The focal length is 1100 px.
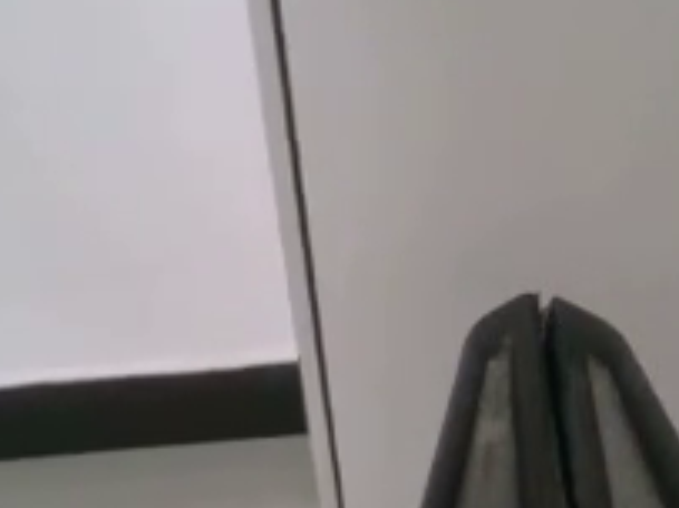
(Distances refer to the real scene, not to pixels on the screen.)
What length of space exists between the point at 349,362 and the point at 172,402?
1.191 feet

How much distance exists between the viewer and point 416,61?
1.617ft

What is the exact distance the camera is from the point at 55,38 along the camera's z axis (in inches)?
30.27

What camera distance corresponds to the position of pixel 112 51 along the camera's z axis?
30.42 inches

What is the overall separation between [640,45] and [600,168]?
0.062 meters

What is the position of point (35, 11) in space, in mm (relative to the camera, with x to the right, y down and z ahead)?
(-198, -156, 761)

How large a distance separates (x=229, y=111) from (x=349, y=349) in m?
0.279

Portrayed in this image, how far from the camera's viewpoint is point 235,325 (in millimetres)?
878

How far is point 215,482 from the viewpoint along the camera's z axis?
89.0 cm

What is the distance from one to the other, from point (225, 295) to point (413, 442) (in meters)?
0.298

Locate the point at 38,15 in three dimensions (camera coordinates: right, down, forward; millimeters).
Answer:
(-196, -154, 761)

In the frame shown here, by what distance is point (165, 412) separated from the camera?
2.980 feet

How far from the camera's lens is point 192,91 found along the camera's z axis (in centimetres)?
78.6

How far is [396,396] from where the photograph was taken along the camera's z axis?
1.932 feet

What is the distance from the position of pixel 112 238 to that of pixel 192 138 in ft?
0.336

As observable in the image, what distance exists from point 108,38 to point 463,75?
1.144 ft

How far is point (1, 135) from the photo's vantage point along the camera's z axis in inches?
31.44

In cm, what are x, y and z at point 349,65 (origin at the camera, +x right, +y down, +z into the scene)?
(0.5, -8.1, 49.2)
